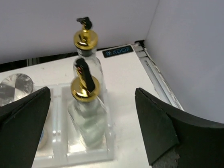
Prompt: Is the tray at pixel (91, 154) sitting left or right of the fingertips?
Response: left

